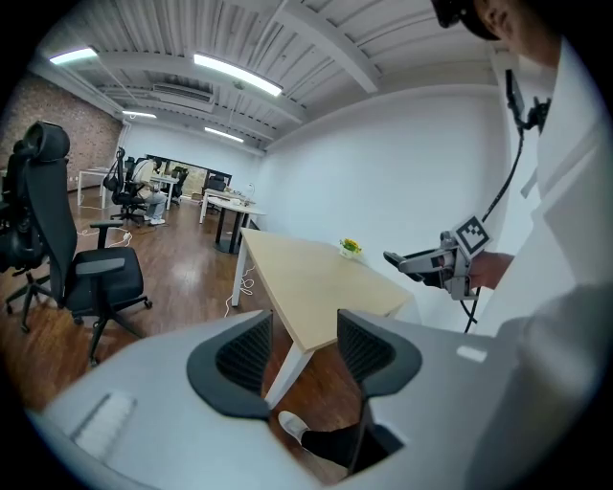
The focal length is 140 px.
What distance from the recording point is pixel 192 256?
5.706 feet

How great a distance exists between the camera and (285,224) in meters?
2.824

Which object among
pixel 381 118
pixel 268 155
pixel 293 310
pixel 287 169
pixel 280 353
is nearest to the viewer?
pixel 293 310

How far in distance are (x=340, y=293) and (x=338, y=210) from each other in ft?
4.306

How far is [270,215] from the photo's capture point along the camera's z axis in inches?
138.54

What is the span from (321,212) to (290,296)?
1.652 m

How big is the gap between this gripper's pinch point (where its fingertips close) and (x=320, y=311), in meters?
0.425

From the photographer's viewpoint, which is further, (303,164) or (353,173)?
(303,164)

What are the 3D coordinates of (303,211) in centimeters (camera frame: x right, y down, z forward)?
(-6.9, -53.7, 238.7)

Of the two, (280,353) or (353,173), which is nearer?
(280,353)

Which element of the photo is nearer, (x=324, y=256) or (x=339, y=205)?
(x=324, y=256)

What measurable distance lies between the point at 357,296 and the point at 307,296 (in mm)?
288

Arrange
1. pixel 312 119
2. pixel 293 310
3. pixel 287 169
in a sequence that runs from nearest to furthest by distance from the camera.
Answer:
pixel 293 310 < pixel 312 119 < pixel 287 169

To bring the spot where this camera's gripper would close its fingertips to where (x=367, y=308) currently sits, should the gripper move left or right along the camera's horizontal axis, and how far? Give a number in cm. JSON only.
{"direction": "right", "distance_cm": 26.2}

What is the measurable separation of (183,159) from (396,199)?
21.983 feet

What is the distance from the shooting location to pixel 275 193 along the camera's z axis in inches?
136.61

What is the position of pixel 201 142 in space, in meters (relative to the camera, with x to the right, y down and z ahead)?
(-3.975, -3.845, 4.057)

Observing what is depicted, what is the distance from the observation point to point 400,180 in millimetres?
1152

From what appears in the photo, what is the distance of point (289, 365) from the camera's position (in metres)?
0.406

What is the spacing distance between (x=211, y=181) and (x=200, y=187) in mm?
1296

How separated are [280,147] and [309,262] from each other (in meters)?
4.161

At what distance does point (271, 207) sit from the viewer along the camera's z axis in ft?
11.543

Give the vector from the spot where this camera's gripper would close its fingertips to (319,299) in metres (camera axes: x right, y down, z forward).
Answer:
(0.041, 0.170, 0.452)

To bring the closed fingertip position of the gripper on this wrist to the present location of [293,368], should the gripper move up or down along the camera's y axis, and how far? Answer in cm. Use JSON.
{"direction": "down", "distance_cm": 36.3}

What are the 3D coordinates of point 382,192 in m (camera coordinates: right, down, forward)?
(0.750, -0.510, 1.304)

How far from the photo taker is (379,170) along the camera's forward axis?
52.77 inches

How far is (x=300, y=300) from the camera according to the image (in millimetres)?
516
